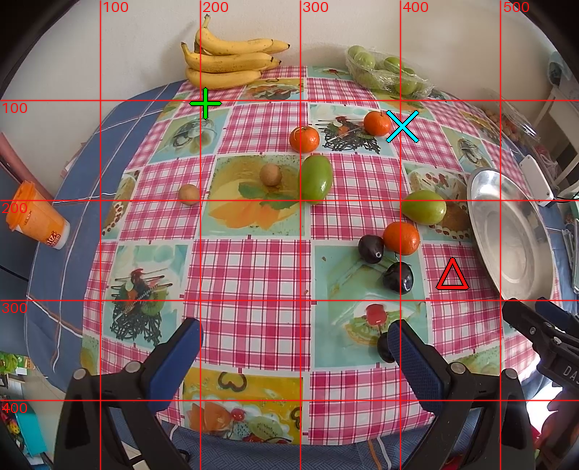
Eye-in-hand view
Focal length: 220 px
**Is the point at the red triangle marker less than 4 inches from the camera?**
no

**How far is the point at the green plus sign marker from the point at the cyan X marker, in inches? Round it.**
14

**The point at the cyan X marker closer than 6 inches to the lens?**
no

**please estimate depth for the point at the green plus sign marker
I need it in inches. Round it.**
13

